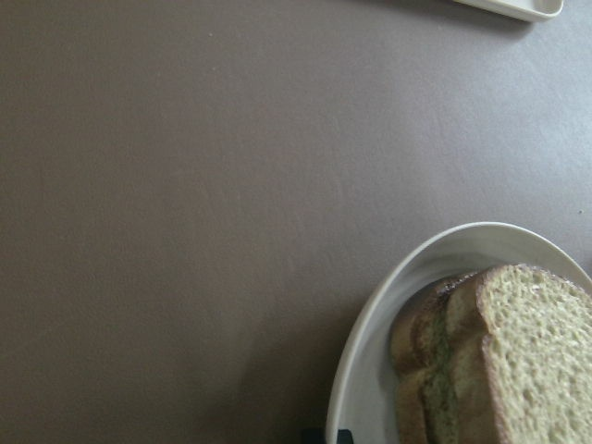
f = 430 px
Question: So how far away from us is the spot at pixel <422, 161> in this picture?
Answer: Roughly 23.3 cm.

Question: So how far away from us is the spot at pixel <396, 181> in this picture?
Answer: Roughly 22.2 cm.

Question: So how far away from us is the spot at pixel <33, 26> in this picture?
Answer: Roughly 16.9 cm.

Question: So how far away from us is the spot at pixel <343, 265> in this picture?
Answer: Roughly 19.7 cm.

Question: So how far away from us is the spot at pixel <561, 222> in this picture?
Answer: Roughly 26.7 cm.

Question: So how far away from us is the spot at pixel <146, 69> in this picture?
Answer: Roughly 18.3 cm.

